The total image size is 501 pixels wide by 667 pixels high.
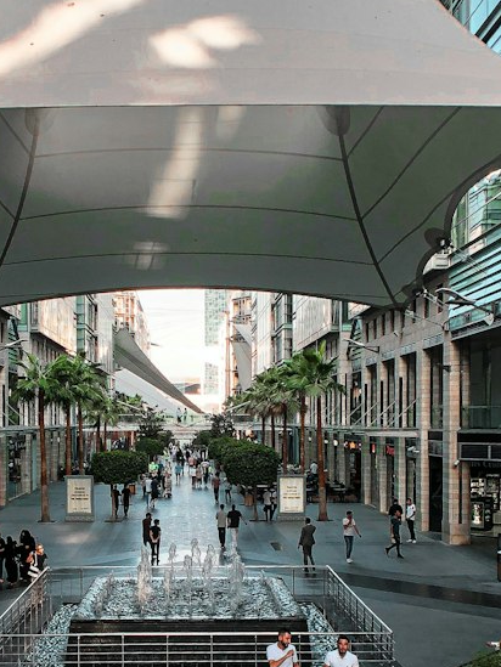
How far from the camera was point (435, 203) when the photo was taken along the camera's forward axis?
14.4m

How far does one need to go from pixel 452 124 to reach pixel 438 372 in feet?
77.0

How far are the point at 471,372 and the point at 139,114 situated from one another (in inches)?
938

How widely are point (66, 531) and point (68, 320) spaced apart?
4738 centimetres

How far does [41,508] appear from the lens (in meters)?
39.4

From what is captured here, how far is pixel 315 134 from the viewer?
44.0 ft

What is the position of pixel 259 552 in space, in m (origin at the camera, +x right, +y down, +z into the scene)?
(0.28, 6.81, 26.83)

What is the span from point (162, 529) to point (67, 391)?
20552 millimetres

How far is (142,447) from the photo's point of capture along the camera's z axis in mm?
76215

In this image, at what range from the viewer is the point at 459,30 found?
1286 cm

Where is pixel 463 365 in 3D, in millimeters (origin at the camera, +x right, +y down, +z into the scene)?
(7585, 1265, 32469)

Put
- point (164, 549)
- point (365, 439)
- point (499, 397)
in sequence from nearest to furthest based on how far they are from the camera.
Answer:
point (164, 549)
point (499, 397)
point (365, 439)

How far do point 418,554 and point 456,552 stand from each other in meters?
1.44

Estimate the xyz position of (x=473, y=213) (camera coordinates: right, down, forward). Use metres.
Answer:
(6.93, -3.62, 29.13)

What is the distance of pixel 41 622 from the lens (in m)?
16.6

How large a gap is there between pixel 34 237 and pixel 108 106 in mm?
6726

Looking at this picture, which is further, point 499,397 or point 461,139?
point 499,397

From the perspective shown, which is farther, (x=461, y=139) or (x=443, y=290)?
(x=443, y=290)

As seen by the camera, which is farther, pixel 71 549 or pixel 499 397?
pixel 499 397

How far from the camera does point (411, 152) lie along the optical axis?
13.0 metres

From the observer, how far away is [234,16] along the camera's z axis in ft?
39.4

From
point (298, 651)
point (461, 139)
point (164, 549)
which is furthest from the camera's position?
point (164, 549)

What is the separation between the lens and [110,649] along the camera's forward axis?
14.2 metres
